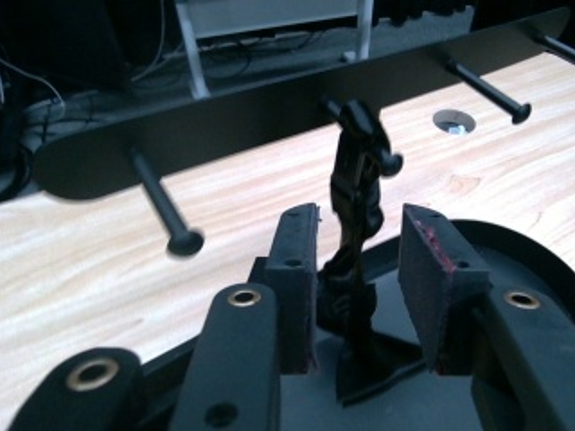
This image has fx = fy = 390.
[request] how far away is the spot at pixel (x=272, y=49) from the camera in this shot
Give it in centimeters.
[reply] around 186.8 cm
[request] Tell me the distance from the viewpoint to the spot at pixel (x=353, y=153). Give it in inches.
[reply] around 4.3 in
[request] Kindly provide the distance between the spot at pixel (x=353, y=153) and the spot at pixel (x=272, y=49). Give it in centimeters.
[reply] around 192.3 cm
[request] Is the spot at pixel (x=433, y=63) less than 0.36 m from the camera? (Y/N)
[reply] Y
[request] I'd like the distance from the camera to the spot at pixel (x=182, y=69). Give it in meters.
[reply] around 1.751 m
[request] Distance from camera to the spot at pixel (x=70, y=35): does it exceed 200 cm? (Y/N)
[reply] N
